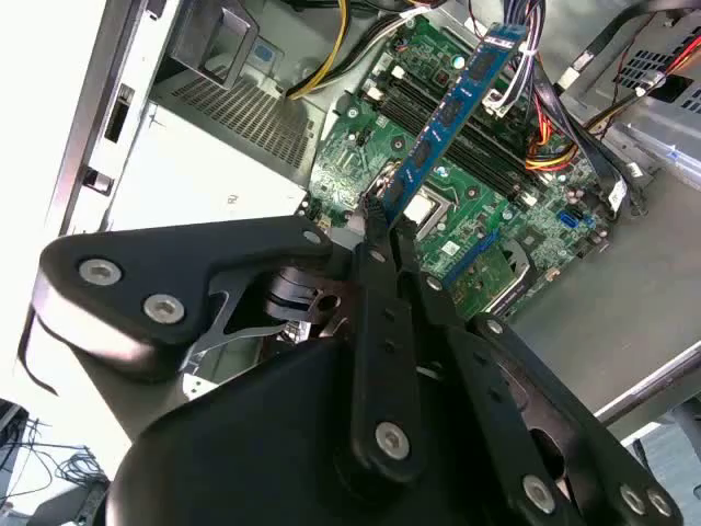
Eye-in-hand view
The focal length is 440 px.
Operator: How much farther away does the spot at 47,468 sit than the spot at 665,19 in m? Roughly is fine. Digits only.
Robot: 1.59
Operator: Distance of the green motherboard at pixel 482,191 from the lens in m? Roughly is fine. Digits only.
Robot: 0.36
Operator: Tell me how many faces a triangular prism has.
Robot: Five faces
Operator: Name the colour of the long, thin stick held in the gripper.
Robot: Blue
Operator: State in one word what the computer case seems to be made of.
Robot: Metal
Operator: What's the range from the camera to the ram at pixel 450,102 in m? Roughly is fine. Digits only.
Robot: 0.16
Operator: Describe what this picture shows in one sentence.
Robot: A black robotic gripper holds a memory module above a circuit board inside an open computer case with bundles of wires around it.
